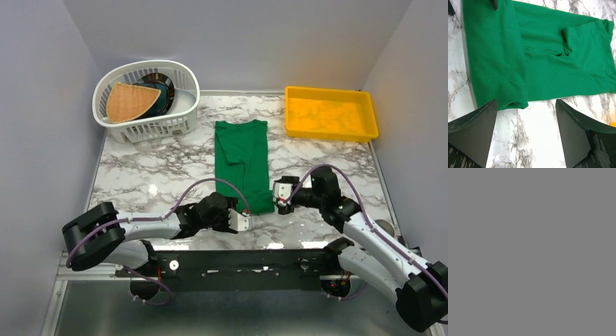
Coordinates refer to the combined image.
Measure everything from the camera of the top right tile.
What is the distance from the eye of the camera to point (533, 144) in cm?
26.1

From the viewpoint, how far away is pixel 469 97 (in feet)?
0.71

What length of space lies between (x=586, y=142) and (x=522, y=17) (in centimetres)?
26.6

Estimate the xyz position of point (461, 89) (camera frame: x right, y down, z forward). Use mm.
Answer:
(-110, 9, 212)

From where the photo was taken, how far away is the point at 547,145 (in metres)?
0.28

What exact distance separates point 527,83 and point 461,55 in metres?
0.11

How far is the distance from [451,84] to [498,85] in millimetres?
72

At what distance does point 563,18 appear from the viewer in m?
0.33

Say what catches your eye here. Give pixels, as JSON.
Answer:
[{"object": "thicker band", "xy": [494, 67]}]

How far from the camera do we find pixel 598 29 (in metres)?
0.38

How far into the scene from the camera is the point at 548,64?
291mm

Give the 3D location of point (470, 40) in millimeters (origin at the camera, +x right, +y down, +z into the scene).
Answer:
(-93, -66, 208)

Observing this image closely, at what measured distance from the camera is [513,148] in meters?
0.24

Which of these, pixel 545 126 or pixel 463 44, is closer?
pixel 463 44

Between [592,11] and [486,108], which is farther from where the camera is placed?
[592,11]

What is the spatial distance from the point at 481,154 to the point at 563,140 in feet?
0.22

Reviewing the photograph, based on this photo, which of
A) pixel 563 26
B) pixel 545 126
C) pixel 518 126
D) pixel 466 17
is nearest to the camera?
pixel 466 17

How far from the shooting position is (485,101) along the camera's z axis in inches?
7.99
